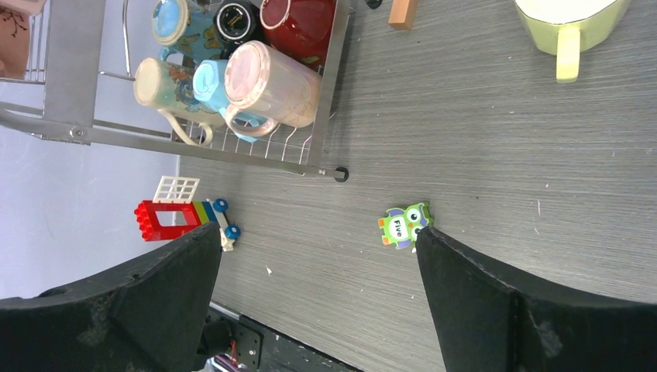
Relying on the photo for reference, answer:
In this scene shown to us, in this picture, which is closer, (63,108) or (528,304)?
(528,304)

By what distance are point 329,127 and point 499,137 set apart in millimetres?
248

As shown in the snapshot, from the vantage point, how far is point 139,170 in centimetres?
80.3

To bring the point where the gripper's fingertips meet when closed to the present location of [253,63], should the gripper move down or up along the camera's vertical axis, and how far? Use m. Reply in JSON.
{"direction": "up", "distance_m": 0.170}

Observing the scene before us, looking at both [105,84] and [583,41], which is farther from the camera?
[105,84]

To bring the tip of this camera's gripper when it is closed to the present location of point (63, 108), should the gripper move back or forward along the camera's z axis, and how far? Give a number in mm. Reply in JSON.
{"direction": "forward", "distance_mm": 80}

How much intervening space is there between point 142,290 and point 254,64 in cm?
36.5

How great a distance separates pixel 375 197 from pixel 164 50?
0.422 metres

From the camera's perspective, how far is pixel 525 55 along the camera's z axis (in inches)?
14.86

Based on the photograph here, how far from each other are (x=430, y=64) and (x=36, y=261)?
2.643 feet

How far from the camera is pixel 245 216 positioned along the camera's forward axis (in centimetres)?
65.0

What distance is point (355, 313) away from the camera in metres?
0.502

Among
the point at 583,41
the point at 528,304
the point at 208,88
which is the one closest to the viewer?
the point at 528,304

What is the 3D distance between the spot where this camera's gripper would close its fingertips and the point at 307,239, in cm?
41.6

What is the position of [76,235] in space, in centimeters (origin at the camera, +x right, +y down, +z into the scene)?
(-53.0, 9.6, 70.8)

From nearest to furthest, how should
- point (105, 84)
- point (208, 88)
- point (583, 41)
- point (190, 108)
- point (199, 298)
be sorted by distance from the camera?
1. point (199, 298)
2. point (583, 41)
3. point (208, 88)
4. point (190, 108)
5. point (105, 84)

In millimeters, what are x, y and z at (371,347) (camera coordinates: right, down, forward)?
(68, 228, 484)

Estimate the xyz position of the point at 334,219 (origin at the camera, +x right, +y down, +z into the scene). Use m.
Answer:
(0.015, 0.047, 0.528)

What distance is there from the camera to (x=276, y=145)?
0.603m

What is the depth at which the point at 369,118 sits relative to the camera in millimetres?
495

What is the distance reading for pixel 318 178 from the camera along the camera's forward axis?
548mm

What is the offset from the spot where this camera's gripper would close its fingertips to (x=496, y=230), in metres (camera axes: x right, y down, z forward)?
(0.205, 0.030, 0.242)

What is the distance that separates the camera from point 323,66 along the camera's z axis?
0.488 m

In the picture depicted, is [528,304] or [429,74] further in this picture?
[429,74]

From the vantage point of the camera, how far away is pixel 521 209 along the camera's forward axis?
0.377 m

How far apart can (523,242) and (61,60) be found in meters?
0.454

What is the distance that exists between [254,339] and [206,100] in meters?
0.428
